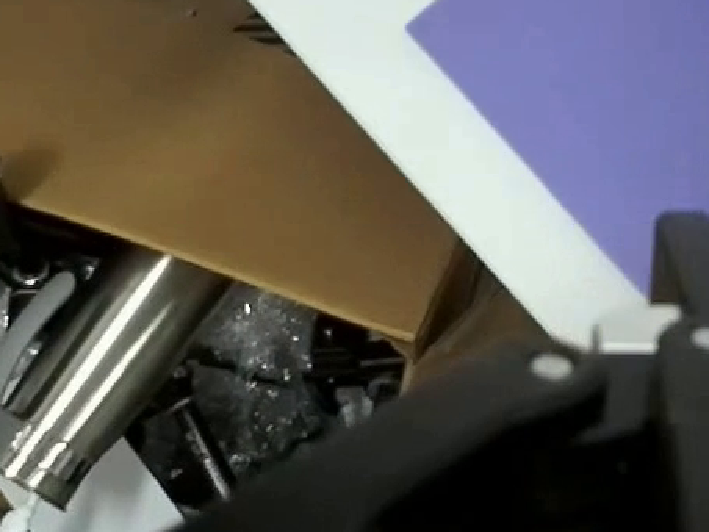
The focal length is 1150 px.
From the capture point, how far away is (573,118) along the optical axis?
1.333ft

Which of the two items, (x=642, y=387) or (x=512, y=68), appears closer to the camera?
(x=642, y=387)

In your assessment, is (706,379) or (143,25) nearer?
(706,379)

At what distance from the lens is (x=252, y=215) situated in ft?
2.797

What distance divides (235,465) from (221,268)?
0.276m

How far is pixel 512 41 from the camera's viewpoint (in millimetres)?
399

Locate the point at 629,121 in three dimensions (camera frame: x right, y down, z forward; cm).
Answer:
(9.8, -5.2, 40.0)

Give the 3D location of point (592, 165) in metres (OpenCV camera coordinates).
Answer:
(0.087, -0.037, 0.414)

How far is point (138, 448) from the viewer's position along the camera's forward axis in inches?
39.58

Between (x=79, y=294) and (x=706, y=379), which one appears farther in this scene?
(x=79, y=294)

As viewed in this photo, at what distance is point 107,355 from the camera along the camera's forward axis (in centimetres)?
87.0

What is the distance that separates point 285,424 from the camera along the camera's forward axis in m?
1.047

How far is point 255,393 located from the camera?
101.4cm

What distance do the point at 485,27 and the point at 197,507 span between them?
27.56 inches

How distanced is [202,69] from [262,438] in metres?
0.329

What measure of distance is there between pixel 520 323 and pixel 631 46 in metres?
0.663

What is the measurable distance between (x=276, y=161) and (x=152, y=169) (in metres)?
0.092

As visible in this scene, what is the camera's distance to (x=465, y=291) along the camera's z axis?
899 mm

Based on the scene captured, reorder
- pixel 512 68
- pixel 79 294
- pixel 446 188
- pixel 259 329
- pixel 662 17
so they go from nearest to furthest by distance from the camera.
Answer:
1. pixel 662 17
2. pixel 512 68
3. pixel 446 188
4. pixel 79 294
5. pixel 259 329

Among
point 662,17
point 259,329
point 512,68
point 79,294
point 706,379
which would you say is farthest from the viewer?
point 259,329

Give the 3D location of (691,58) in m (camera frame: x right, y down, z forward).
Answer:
(0.115, -0.071, 0.380)

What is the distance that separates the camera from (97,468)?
3.310 feet

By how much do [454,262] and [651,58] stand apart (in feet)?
1.570
